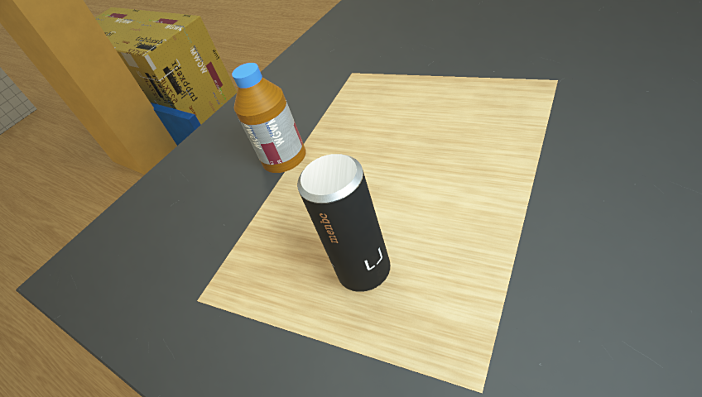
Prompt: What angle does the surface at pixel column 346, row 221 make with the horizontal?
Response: approx. 90°

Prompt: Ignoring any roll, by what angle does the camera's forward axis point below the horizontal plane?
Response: approx. 45°

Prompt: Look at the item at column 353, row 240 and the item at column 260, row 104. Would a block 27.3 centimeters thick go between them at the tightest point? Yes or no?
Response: no

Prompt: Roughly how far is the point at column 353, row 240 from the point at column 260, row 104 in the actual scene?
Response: approx. 22.3 centimeters

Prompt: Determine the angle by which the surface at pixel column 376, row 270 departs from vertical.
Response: approx. 0°

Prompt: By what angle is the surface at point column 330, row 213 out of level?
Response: approx. 90°

